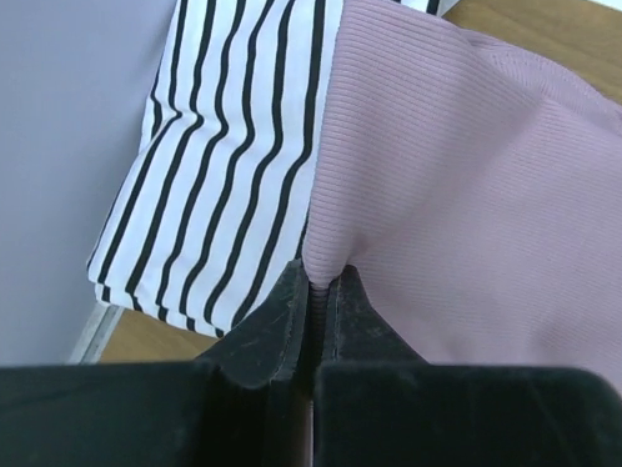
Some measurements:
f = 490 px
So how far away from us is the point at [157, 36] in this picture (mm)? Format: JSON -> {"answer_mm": 292}
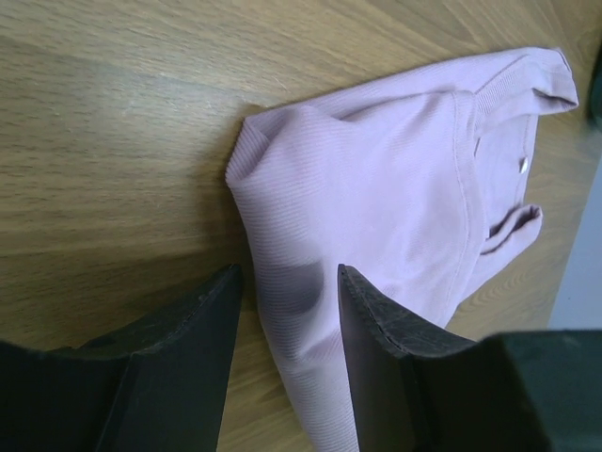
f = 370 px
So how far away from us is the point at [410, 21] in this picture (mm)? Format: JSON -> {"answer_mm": 192}
